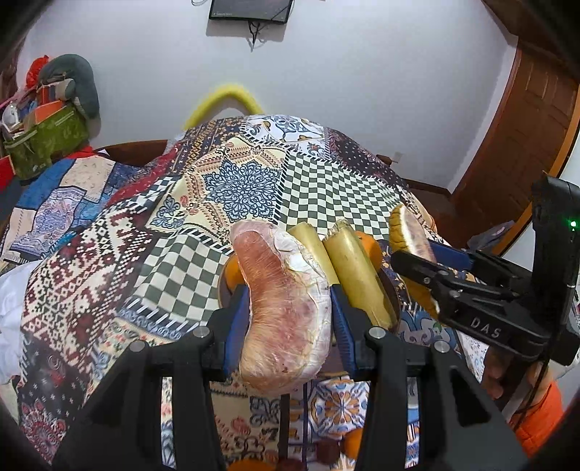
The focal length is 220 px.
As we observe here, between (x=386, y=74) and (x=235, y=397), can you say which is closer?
(x=235, y=397)

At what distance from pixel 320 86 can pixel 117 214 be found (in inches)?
49.60

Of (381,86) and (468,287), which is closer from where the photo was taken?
(468,287)

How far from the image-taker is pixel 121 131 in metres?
0.990

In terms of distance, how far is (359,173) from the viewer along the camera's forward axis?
454 mm

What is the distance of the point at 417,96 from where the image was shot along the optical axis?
3.750 feet

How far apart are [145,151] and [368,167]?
690mm

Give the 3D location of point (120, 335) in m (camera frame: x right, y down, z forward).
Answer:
(-0.138, 0.083, 0.127)

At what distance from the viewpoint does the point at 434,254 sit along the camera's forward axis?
17.8 cm

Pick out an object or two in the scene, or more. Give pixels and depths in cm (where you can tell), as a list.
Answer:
- orange [370, 246]
- patchwork cloth [239, 188]: 33.4 cm
- dark bowl [393, 297]
- wooden door [526, 145]

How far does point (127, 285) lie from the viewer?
0.567 feet

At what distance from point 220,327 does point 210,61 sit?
129.1 cm

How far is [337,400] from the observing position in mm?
148

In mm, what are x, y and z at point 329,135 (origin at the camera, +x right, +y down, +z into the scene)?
(95, -241, 505)

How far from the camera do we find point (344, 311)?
91 mm

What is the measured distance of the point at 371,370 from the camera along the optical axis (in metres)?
0.061

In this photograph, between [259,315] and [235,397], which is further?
[235,397]

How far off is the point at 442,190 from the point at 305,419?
7.848 feet
